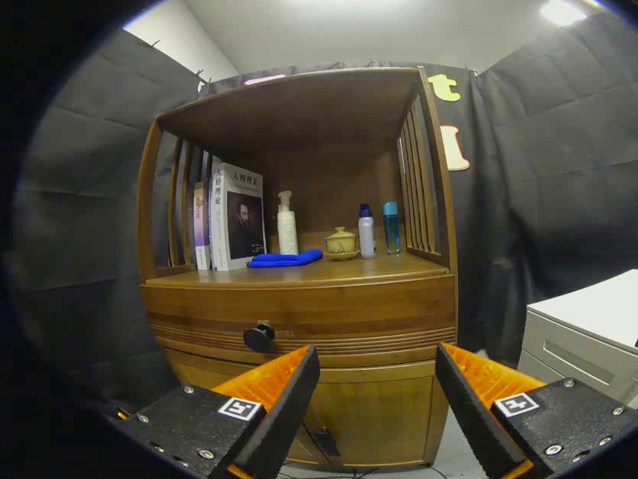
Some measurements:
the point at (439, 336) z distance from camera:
0.277 metres
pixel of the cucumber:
Not in the image
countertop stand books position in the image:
(233, 218)
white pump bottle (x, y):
(286, 225)
